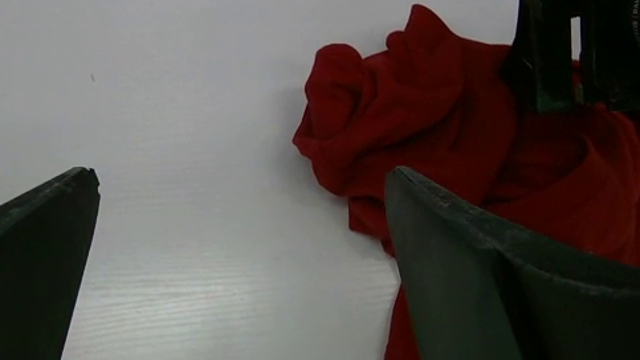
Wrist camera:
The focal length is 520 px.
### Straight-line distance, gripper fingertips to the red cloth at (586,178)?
23.3cm from the fingertips.

